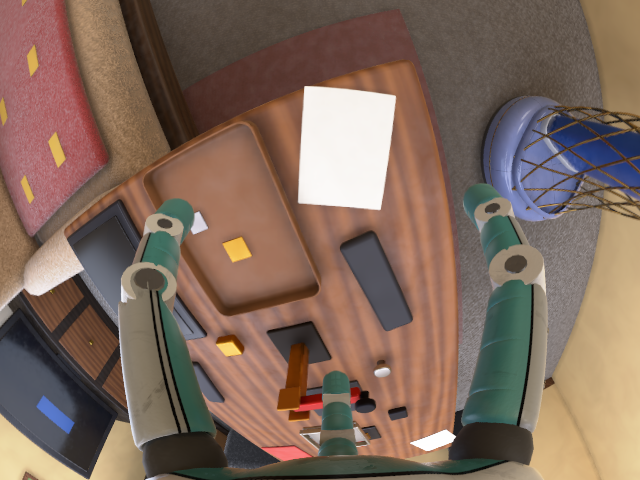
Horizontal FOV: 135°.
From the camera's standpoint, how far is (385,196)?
13.61 inches

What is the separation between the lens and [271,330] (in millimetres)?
454

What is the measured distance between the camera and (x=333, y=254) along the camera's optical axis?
0.387 metres

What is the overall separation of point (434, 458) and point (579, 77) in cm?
320.0

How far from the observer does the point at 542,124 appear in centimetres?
74.1

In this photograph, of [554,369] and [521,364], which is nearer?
[521,364]

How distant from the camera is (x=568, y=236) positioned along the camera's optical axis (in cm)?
118.1

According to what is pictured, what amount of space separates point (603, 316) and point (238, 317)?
2.415m

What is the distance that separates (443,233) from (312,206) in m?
0.194

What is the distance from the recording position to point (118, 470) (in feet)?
4.478

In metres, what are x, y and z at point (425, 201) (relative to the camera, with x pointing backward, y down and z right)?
(-0.347, -0.052, 0.144)

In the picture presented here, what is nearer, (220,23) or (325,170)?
(325,170)

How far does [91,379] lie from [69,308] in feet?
1.663

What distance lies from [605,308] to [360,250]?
2.239 metres

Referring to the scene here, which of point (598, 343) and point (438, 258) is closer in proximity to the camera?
point (438, 258)

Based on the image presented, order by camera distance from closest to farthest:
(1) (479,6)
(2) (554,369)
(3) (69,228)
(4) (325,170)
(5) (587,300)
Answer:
(4) (325,170) → (3) (69,228) → (1) (479,6) → (5) (587,300) → (2) (554,369)

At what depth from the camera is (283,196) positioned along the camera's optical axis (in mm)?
328

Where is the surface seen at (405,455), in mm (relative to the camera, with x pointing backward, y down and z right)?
(-814, 873, 346)

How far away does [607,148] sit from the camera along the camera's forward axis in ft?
1.478

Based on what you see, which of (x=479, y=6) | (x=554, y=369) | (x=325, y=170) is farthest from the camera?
(x=554, y=369)

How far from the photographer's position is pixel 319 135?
0.310m

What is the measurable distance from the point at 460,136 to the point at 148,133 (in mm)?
1181

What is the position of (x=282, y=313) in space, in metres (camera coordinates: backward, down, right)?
(-0.442, 0.124, -0.063)
